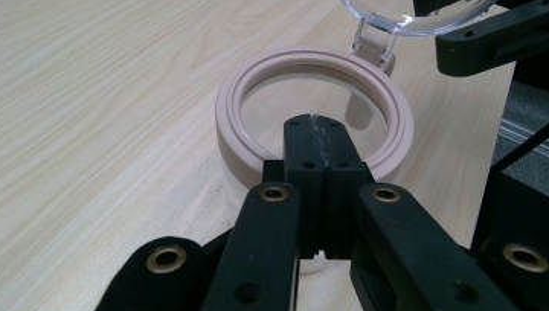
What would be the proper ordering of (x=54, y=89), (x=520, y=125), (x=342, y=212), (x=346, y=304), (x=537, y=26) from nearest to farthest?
(x=342, y=212)
(x=537, y=26)
(x=346, y=304)
(x=54, y=89)
(x=520, y=125)

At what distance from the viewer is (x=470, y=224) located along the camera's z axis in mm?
206

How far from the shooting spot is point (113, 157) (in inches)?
8.85

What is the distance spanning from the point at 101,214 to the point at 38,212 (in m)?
0.035

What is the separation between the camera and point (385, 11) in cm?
13.6

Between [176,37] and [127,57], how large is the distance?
0.158 ft

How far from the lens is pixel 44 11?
322 mm

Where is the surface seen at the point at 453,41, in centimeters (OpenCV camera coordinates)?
(7.2, -4.6, 12.8)

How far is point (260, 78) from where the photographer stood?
142mm

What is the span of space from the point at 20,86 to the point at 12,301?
0.168 m

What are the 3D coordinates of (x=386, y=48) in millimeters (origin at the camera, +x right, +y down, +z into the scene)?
(51, -48, 145)

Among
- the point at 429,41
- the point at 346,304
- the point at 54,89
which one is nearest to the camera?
the point at 346,304

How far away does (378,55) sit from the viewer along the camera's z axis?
0.497 feet

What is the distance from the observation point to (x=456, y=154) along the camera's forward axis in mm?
239

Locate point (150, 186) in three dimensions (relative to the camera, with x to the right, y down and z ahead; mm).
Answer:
(-78, 19, 212)

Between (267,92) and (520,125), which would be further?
(520,125)

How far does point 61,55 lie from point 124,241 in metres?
0.188

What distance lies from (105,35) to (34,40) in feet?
0.192

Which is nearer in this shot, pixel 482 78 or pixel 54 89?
pixel 54 89

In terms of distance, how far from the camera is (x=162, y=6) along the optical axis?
337 mm

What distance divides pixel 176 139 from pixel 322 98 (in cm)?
12.6

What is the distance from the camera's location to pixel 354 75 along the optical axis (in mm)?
143

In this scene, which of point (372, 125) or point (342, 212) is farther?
point (372, 125)
